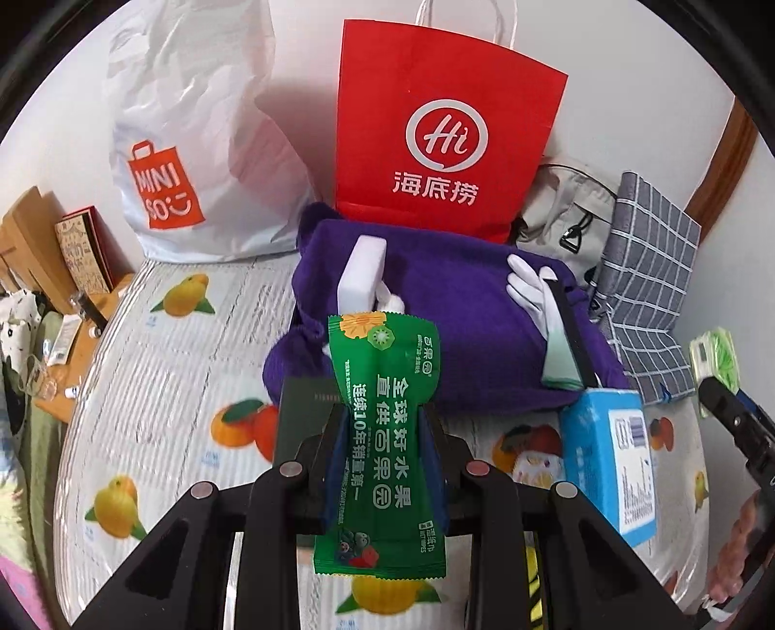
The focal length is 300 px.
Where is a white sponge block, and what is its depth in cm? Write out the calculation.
Pixel: (362, 276)
Endpoints: (343, 271), (379, 281)
Apparent span = sqrt((379 - 343)^2 + (281 - 271)^2) = 37 px
True span ≈ 3.4 cm
Distance from the camera = focal length * true span / apparent span = 300 * 3.4 / 37 = 27.6 cm
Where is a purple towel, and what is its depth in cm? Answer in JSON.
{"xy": [448, 278], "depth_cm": 34.1}
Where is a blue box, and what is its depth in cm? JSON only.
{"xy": [604, 432], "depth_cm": 19.3}
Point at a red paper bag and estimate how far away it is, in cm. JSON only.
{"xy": [445, 119], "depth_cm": 23.2}
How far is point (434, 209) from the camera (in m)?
0.324
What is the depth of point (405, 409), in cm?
11.9
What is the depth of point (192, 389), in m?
0.230
